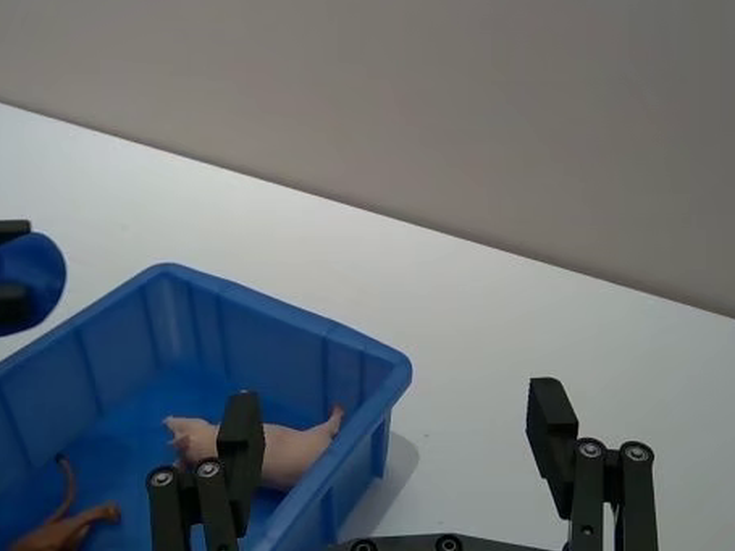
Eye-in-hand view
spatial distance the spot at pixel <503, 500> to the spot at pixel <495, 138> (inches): 11.1
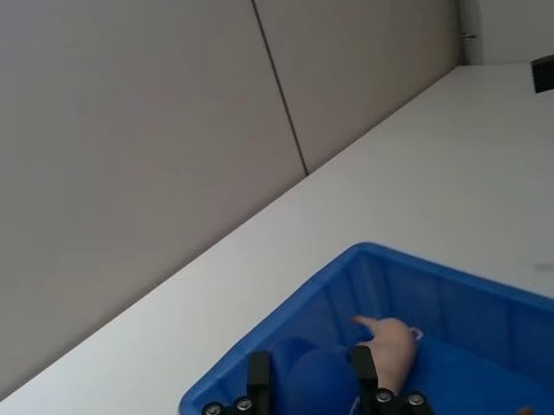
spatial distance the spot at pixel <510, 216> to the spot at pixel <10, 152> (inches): 18.0
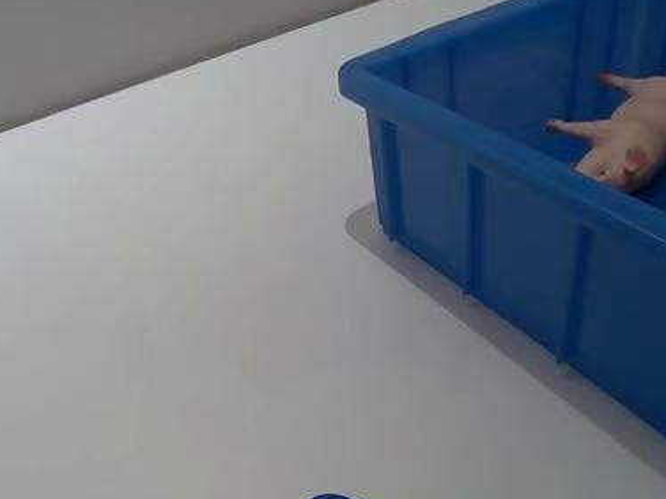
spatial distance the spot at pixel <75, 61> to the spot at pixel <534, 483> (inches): 14.9
